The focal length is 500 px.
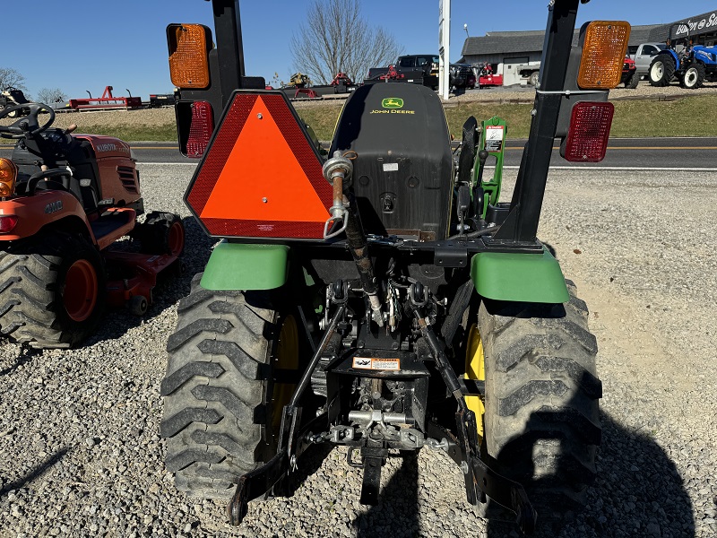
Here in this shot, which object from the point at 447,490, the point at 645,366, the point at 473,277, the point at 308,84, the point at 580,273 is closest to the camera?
the point at 473,277

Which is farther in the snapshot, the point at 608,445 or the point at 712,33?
the point at 712,33

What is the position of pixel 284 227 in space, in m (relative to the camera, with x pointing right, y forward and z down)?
(-0.31, 2.07, -0.17)

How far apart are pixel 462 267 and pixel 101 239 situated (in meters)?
4.19

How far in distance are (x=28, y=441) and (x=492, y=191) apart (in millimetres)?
4518

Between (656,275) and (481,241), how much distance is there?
445cm

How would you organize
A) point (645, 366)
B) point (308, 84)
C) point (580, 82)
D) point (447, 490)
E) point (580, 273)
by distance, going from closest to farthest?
point (580, 82) < point (447, 490) < point (645, 366) < point (580, 273) < point (308, 84)

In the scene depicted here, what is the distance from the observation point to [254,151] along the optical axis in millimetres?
1906

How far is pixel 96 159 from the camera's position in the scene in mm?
5672

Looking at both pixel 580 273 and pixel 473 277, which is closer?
pixel 473 277

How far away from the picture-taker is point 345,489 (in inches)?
110

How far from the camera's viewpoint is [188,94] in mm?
2152

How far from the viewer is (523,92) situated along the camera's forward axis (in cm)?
2545

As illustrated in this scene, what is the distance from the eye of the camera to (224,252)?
91.4 inches

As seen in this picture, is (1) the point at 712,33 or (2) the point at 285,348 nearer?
(2) the point at 285,348

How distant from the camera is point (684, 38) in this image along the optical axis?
112 feet

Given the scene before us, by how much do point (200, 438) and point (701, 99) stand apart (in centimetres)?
2340

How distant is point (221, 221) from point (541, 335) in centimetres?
147

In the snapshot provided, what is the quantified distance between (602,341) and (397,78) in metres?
3.26

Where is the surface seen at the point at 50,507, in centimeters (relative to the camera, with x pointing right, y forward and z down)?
(-165, 268, 128)

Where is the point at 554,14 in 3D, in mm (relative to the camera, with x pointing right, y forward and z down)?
(734, 1880, -953)

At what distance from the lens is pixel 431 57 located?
25641 mm

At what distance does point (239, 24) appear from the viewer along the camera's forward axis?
83.5 inches
